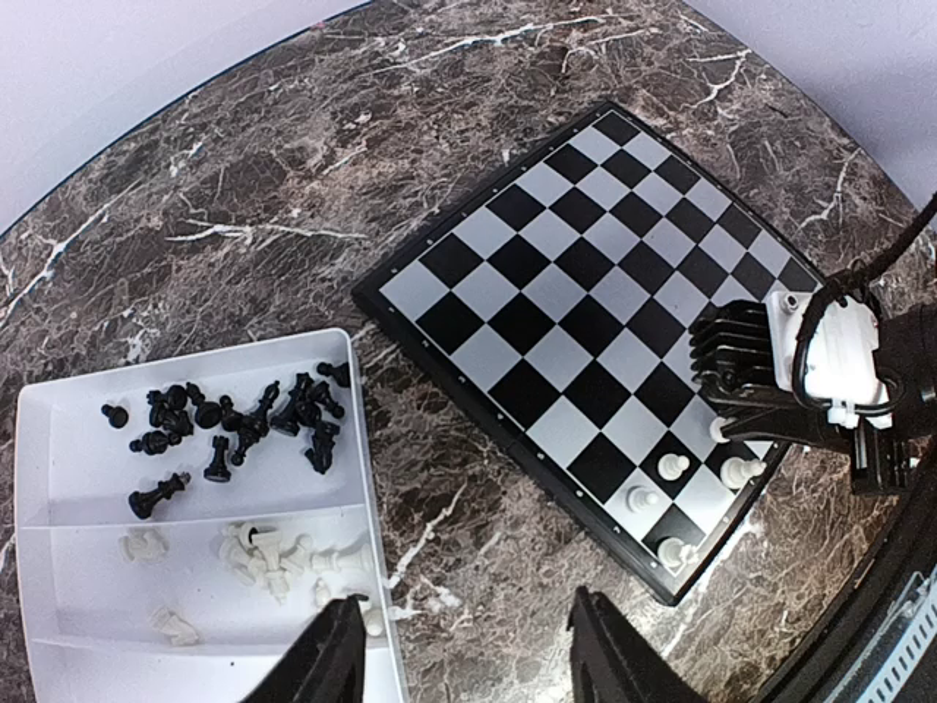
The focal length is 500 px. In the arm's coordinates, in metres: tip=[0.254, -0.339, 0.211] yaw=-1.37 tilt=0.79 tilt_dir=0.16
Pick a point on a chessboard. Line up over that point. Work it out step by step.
Chessboard: at (548, 303)
Spot straight below the gripper: (454, 569)
Error right in the image ≈ 0.062 m
Error up in the image ≈ 0.160 m
Image right, in the arm's axes = (cos(yaw), sin(yaw)) = (cos(-1.37), sin(-1.37)) = (0.199, -0.980)
Image up, in the arm's axes = (-sin(yaw), cos(yaw)) = (0.980, 0.199)
Move = error right × image right + error up × image up = 0.062 × (0.199, -0.980) + 0.160 × (0.980, 0.199) = (0.169, -0.029) m
Goal = tip + move = (0.254, -0.339) + (0.169, -0.029) = (0.423, -0.368) m
Distance to move = √(0.169² + (-0.029)²) = 0.171 m
Lined up before the move (within 0.02 m)? 0.171 ≥ 0.02, so no
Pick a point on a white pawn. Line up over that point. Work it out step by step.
White pawn: at (737, 472)
Spot straight below the gripper: (454, 569)
Error right in the image ≈ 0.174 m
Error up in the image ≈ 0.044 m
Image right, in the arm's axes = (cos(yaw), sin(yaw)) = (cos(-1.37), sin(-1.37)) = (0.199, -0.980)
Image up, in the arm's axes = (-sin(yaw), cos(yaw)) = (0.980, 0.199)
Move = error right × image right + error up × image up = 0.174 × (0.199, -0.980) + 0.044 × (0.980, 0.199) = (0.078, -0.162) m
Goal = tip + move = (0.254, -0.339) + (0.078, -0.162) = (0.332, -0.501) m
Distance to move = √(0.078² + (-0.162)²) = 0.180 m
Lined up before the move (within 0.02 m)? 0.180 ≥ 0.02, so no
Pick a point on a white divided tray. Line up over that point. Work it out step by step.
White divided tray: at (90, 601)
Spot straight below the gripper: (454, 569)
Error right in the image ≈ -0.256 m
Error up in the image ≈ -0.047 m
Image right, in the arm's axes = (cos(yaw), sin(yaw)) = (cos(-1.37), sin(-1.37)) = (0.199, -0.980)
Image up, in the arm's axes = (-sin(yaw), cos(yaw)) = (0.980, 0.199)
Move = error right × image right + error up × image up = -0.256 × (0.199, -0.980) + (-0.047) × (0.980, 0.199) = (-0.097, 0.242) m
Goal = tip + move = (0.254, -0.339) + (-0.097, 0.242) = (0.157, -0.097) m
Distance to move = √((-0.097)² + 0.242²) = 0.261 m
Lined up before the move (within 0.02 m)? 0.261 ≥ 0.02, so no
